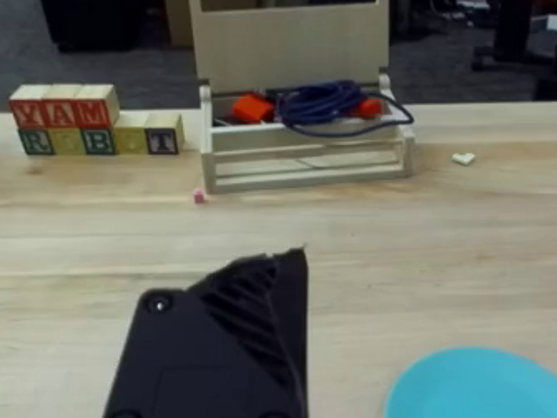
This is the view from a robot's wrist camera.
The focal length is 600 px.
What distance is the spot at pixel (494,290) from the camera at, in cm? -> 41.8cm
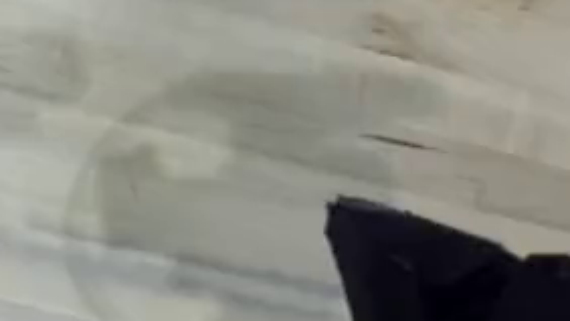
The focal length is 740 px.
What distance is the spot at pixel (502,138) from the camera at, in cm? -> 56.7cm
